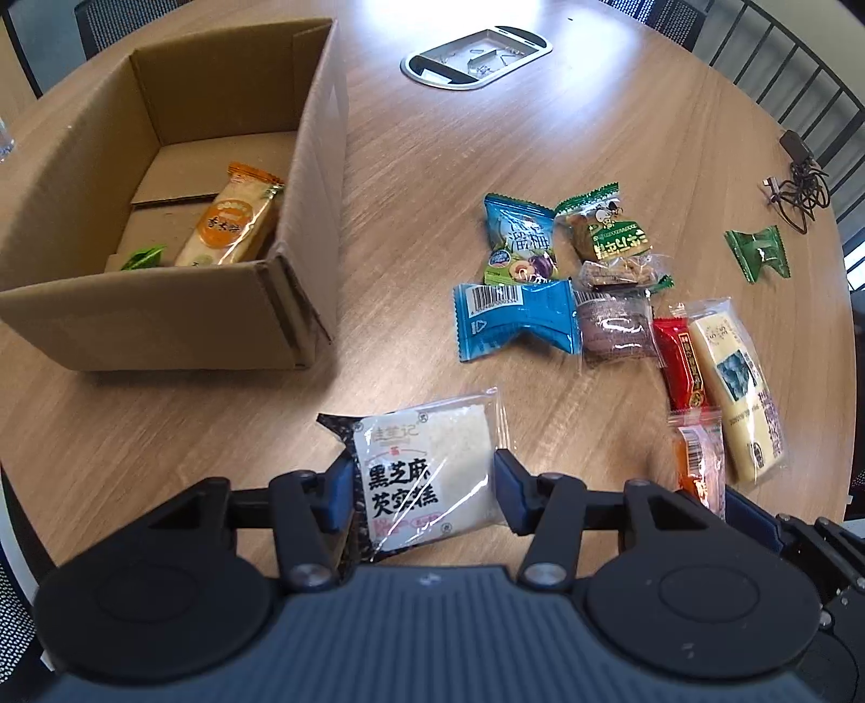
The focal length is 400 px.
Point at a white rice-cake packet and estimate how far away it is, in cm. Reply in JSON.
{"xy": [425, 459], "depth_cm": 14.3}
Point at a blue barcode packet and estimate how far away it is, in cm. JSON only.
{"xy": [491, 313], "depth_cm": 20.6}
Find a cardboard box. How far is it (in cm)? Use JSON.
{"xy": [139, 162], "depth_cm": 20.9}
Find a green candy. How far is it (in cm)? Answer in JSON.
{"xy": [758, 250], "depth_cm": 26.2}
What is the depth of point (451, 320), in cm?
21.8
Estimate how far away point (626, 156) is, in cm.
30.3
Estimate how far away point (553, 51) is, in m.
0.374
